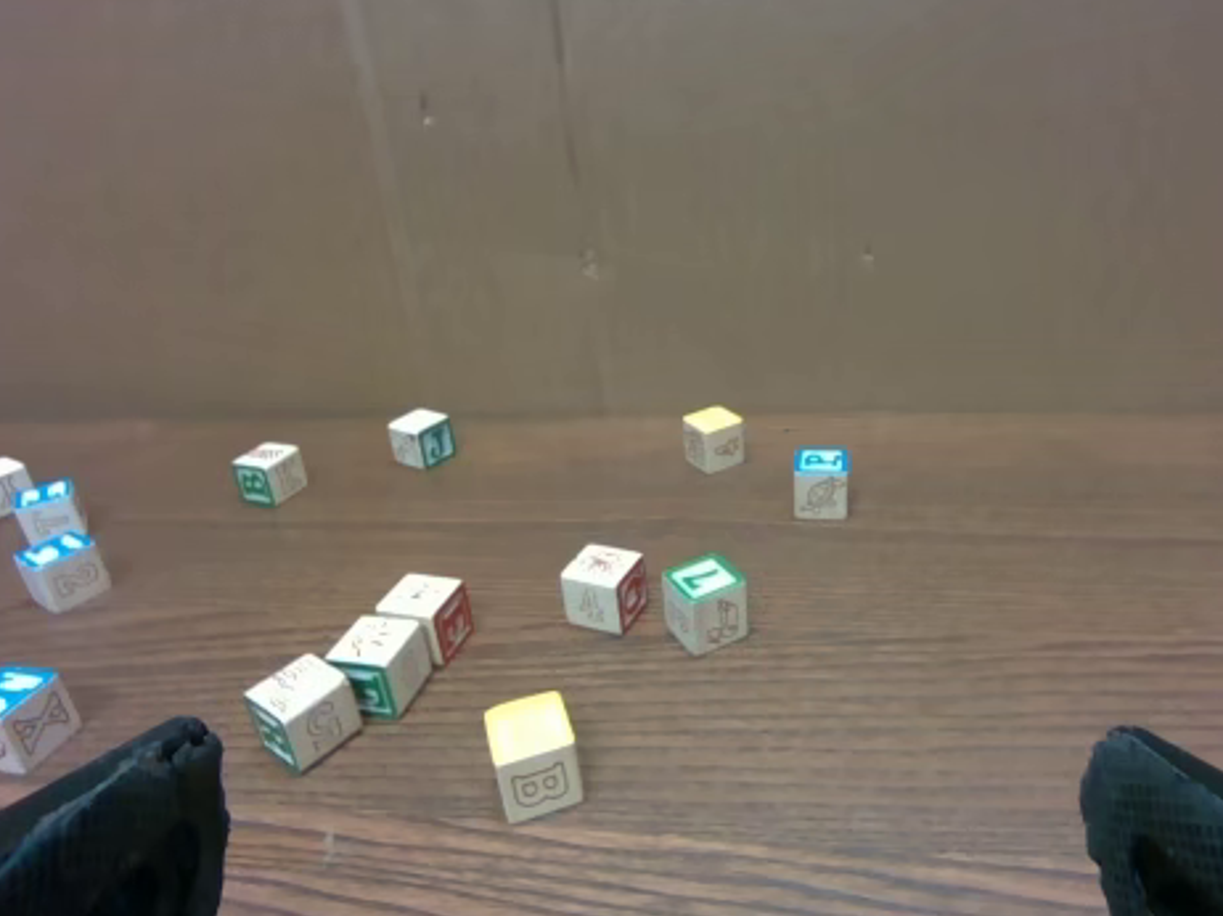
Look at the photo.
> The leaf-marked pale cube at <528, 724> length?
The estimated length of the leaf-marked pale cube at <528, 724> is 0.041 m.
> I'd like to know the width of the leaf-marked pale cube at <528, 724>.
From the image, the width of the leaf-marked pale cube at <528, 724> is estimated at 0.029 m.
> How much is the distance from the blue-faced cube at <14, 718> to the yellow cube at <716, 446>?
Between the blue-faced cube at <14, 718> and the yellow cube at <716, 446>, the distance is 0.374 m.
> Can you tell how far the yellow cube at <716, 446> is from the camera?
Looking through the camera, the yellow cube at <716, 446> is about 0.546 m away.
